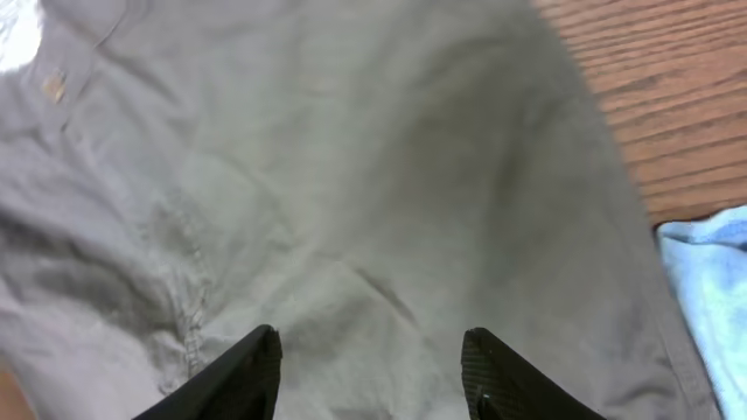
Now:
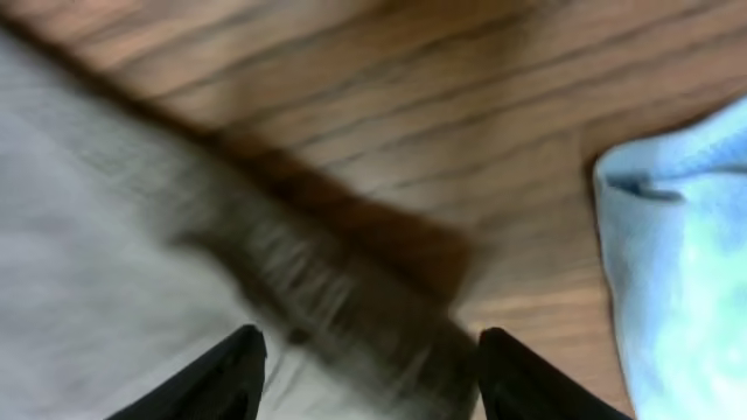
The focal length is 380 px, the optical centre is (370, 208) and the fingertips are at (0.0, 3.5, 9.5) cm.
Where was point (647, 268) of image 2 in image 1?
[688, 285]
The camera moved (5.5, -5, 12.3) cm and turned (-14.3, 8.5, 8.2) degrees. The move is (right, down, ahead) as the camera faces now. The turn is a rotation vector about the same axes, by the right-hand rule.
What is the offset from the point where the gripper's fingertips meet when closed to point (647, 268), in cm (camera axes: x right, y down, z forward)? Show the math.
Match in image 1: (688, 285)
Lens distortion: small
With the camera's turn undone = (688, 285) rotated by (14.3, -8.5, -8.2) degrees = (601, 149)
Disparity in y = 149 - 268 = -119 px
Pixels from centre = 149 - 208 = -59 px
Depth = (focal length * move down - pixels from centre * move ahead) / disparity = (380 * (-5) - (-59) * 12.3) / (-119) = (-1900 - (-725.7)) / (-119) = -1174.3 / (-119) = 9.9 cm
Right of the camera = (x - centre x) * depth / focal length = (647 - 370) * 9.9 / 380 = 7.2 cm
Down from the camera = (y - centre y) * depth / focal length = (268 - 208) * 9.9 / 380 = 1.6 cm
Offset = (right, down, depth) - fingertips = (7.2, 1.6, 9.9) - (0.0, 3.5, 9.5) = (7.2, -1.9, 0.4) cm
Between the fingers? no
